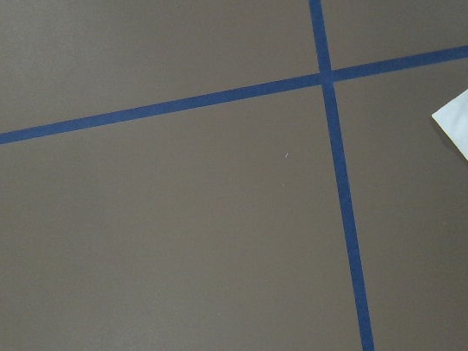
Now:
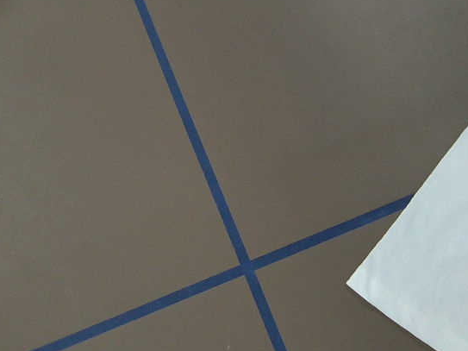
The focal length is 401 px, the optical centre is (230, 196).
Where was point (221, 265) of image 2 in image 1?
[298, 69]
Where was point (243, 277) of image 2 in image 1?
[319, 86]
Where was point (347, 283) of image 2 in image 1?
[433, 115]
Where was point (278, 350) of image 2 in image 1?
[338, 168]
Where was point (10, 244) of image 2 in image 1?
[78, 3]
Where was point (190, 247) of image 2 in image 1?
[268, 42]
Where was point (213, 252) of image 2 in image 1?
[293, 53]
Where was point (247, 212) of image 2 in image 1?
[342, 16]
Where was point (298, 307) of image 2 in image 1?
[371, 130]
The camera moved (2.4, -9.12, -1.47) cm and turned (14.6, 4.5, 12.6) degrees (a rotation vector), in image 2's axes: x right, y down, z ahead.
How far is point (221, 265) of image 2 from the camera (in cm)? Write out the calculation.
Match in image 1: (298, 69)
Lens distortion: small
Without the rotation = (298, 69) rotated by (-14.6, -4.5, -12.6) degrees = (247, 167)
Disparity in y = 167 - 265 = -98 px
Pixels from centre = 167 - 196 = -29 px
Depth = (focal length · move down - pixels from centre · move ahead) / disparity = (401 · (-9.12) - (-29) · (-1.47)) / (-98) = (-3657.12 - 42.63) / (-98) = -3699.75 / (-98) = 37.8 cm
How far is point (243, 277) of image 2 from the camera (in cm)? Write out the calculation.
Match in image 1: (319, 86)
Lens distortion: small
Without the rotation = (319, 86) rotated by (-14.6, -4.5, -12.6) degrees = (270, 178)
Disparity in y = 178 - 277 = -99 px
Pixels from centre = 178 - 196 = -18 px
Depth = (focal length · move down - pixels from centre · move ahead) / disparity = (401 · (-9.12) - (-18) · (-1.47)) / (-99) = (-3657.12 - 26.46) / (-99) = -3683.58 / (-99) = 37.2 cm
